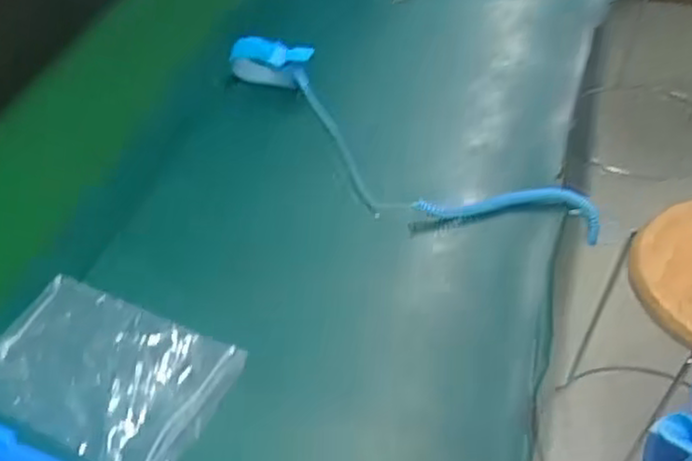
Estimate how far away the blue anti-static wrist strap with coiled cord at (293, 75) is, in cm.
56.6
